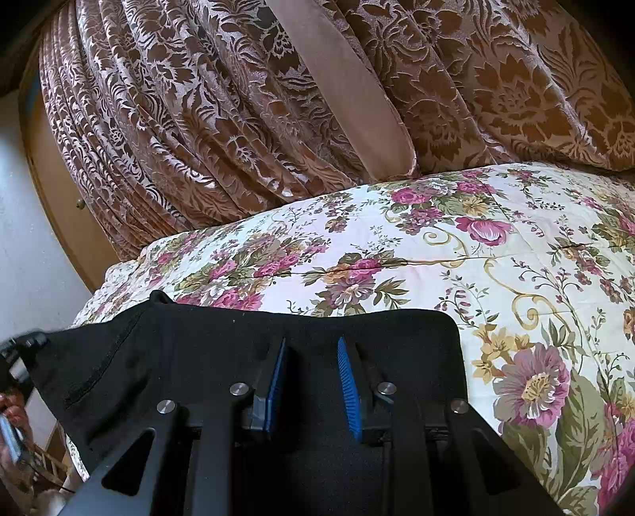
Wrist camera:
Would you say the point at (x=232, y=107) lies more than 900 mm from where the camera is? No
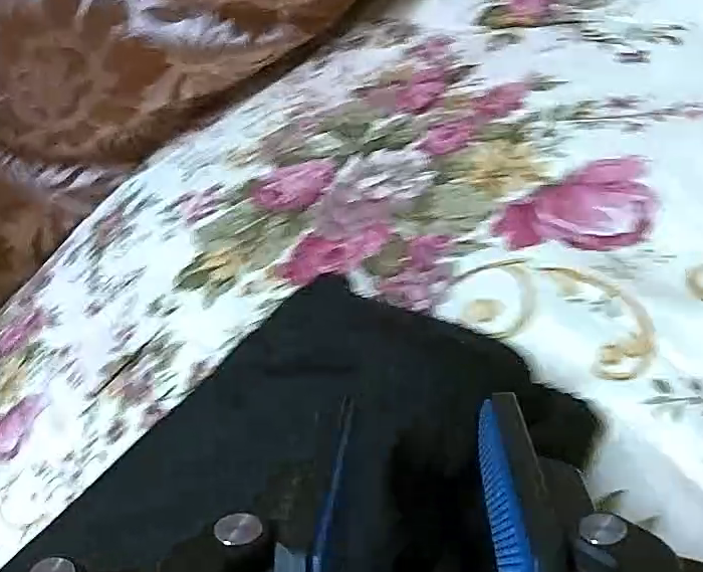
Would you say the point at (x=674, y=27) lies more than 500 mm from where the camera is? No
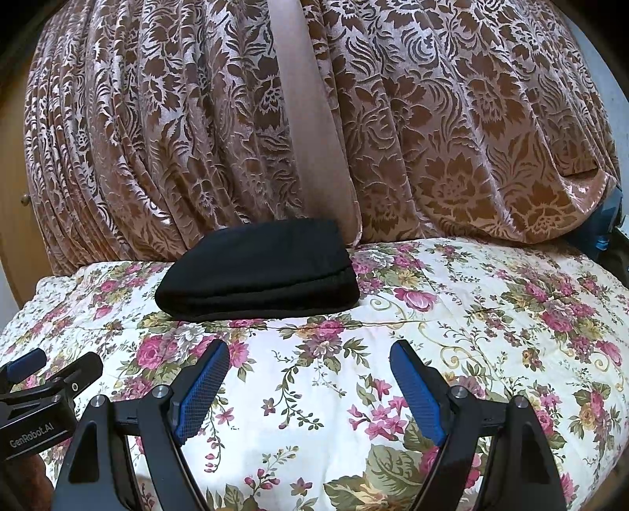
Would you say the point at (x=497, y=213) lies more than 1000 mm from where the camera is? No
